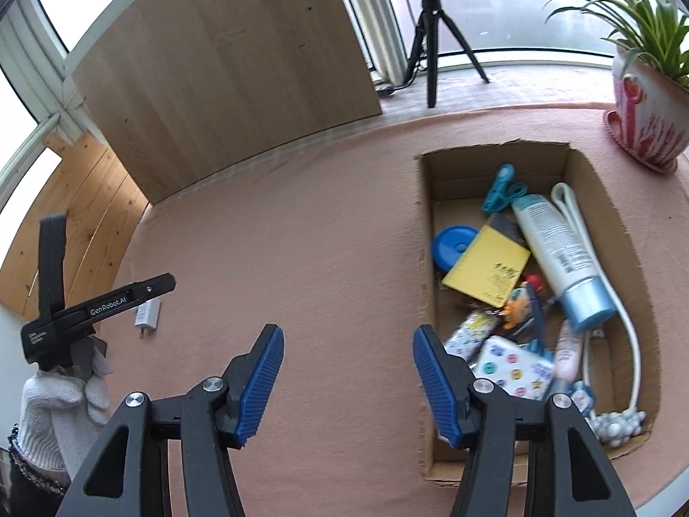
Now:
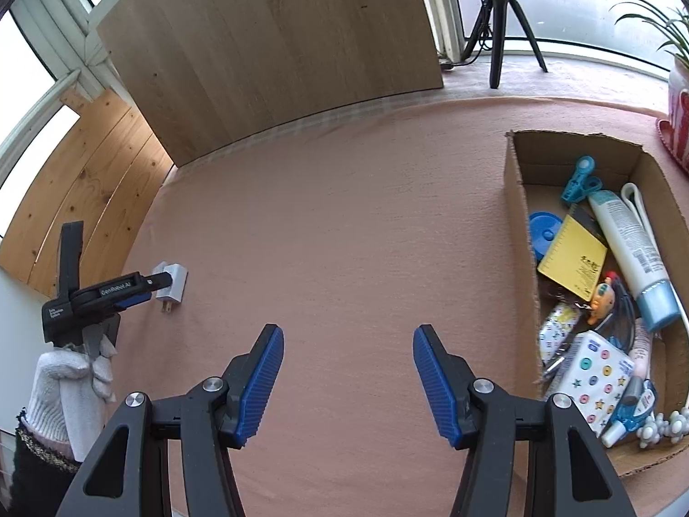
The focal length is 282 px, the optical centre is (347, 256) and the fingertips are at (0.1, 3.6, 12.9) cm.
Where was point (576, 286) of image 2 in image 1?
[485, 294]
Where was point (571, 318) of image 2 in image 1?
[485, 325]
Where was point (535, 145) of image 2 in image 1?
[452, 162]
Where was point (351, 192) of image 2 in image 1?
[292, 223]
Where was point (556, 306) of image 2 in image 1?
[470, 314]
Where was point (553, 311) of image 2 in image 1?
[465, 319]
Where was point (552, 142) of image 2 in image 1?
[468, 156]
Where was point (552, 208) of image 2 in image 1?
[468, 220]
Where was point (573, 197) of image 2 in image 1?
[493, 207]
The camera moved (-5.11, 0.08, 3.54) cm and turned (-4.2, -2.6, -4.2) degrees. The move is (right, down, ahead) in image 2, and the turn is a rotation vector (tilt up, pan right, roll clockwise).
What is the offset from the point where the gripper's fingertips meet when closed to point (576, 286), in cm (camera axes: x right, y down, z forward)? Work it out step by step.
Match in image 1: (485, 294)
Lens distortion: too large to triangulate
Estimated depth: about 14.5 cm
Right of the camera: about 15.7 cm
Down from the camera: about 2.1 cm
Offset = (right, down, depth) - fingertips = (15.7, 2.1, 14.5) - (0.1, 3.6, 12.9) = (15.6, -1.5, 1.6) cm
Between the fingers? no
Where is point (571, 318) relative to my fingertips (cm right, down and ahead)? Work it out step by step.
Match in image 1: (485, 325)
Lens distortion: too large to triangulate
Estimated depth: about 14.7 cm
Right of the camera: about 15.6 cm
Down from the camera: about 4.4 cm
Offset = (right, down, depth) - fingertips = (15.6, 4.4, 14.7) - (0.1, 3.6, 12.9) = (15.5, 0.8, 1.8) cm
Between the fingers? no
